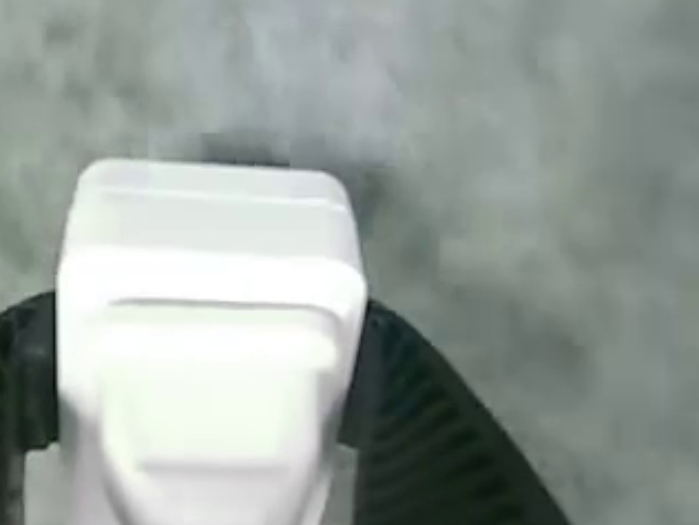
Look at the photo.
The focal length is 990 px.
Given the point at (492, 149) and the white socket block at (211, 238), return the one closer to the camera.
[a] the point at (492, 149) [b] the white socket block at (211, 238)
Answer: [b] the white socket block at (211, 238)
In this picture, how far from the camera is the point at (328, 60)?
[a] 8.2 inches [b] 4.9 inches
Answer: [b] 4.9 inches
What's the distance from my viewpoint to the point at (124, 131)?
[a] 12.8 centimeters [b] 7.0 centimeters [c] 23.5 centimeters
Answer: [a] 12.8 centimeters
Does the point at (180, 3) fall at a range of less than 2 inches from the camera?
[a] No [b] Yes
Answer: [a] No
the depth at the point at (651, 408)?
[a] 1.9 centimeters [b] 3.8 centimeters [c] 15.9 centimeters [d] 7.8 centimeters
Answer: [c] 15.9 centimeters
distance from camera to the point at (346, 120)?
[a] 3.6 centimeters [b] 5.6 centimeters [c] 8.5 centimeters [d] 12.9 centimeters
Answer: [d] 12.9 centimeters
